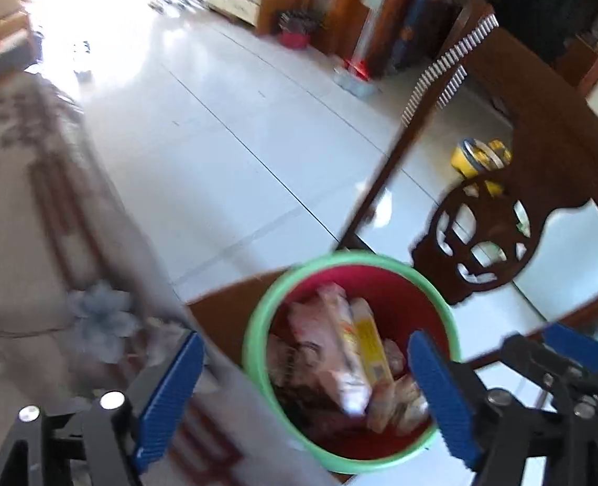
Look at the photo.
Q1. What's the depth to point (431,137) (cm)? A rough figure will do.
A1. 177 cm

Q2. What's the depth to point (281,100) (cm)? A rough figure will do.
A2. 164 cm

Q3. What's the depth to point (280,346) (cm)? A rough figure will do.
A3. 39 cm

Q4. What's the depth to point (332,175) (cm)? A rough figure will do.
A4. 141 cm

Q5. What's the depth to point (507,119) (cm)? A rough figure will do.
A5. 231 cm

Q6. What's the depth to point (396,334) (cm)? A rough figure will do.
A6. 44 cm

